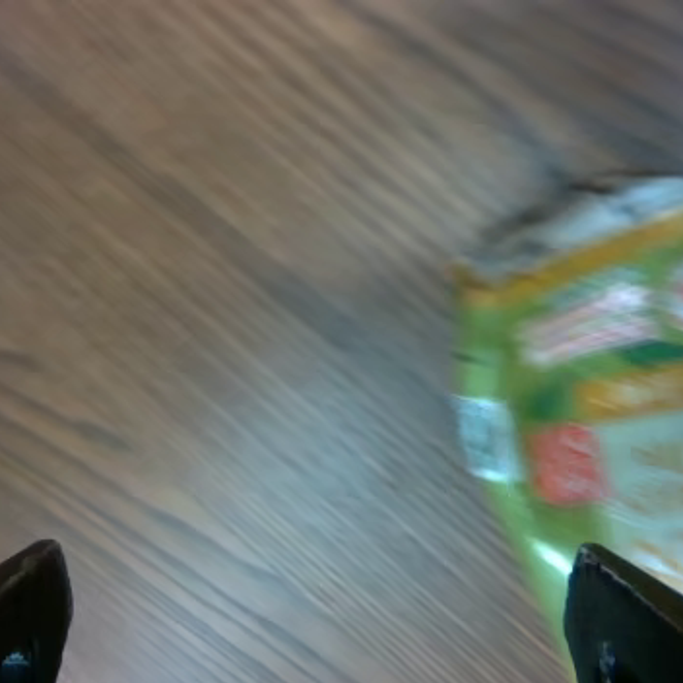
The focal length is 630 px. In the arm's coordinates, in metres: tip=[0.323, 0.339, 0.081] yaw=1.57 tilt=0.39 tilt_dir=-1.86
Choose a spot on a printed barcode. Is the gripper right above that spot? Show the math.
Printed barcode: pixel (486, 427)
Where the gripper would land: (431, 383)
Error right in the image ≈ 0.019 m
Error up in the image ≈ 0.008 m, ignoring height (the point only appears below the landing spot because of the viewpoint)
Image right, in the arm's axes = (cos(yaw), sin(yaw)) = (cos(1.57), sin(1.57)) = (0.001, 1.000)
Image up, in the arm's axes = (-sin(yaw), cos(yaw)) = (-1.000, 0.001)
Move = error right × image right + error up × image up = 0.019 × (0.001, 1.000) + 0.008 × (-1.000, 0.001) = (-0.008, 0.019) m
Goal = tip + move = (0.323, 0.339) + (-0.008, 0.019) = (0.315, 0.358) m
Length of the move = √((-0.008)² + 0.019²) = 0.021 m
Lined up (within 0.02 m)? 0.021 ≥ 0.02, so no
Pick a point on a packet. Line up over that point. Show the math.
Packet: pixel (654, 439)
Where the gripper would land: (431, 383)
Error right in the image ≈ 0.049 m
Error up in the image ≈ 0.011 m, ignoring height (the point only appears below the landing spot because of the viewpoint)
Image right, in the arm's axes = (cos(yaw), sin(yaw)) = (cos(1.57), sin(1.57)) = (0.001, 1.000)
Image up, in the arm's axes = (-sin(yaw), cos(yaw)) = (-1.000, 0.001)
Move = error right × image right + error up × image up = 0.049 × (0.001, 1.000) + 0.011 × (-1.000, 0.001) = (-0.011, 0.049) m
Goal = tip + move = (0.323, 0.339) + (-0.011, 0.049) = (0.312, 0.388) m
Length of the move = √((-0.011)² + 0.049²) = 0.050 m
Lined up to begin with (within 0.02 m)? 0.050 ≥ 0.02, so no
